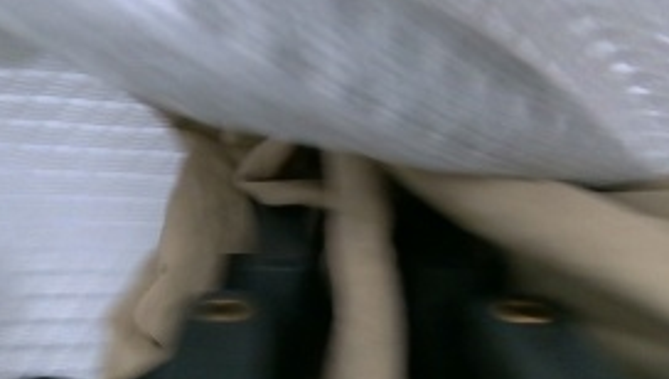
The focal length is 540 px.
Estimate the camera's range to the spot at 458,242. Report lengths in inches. approx. 3.3 inches
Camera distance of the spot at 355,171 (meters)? approx. 0.085 meters
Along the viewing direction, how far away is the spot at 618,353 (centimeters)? approx. 7.4 centimeters
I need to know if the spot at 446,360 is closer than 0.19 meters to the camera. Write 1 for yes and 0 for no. 1
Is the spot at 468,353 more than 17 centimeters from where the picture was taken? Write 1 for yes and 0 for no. 0
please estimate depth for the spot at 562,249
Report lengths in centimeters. approx. 7.4 centimeters
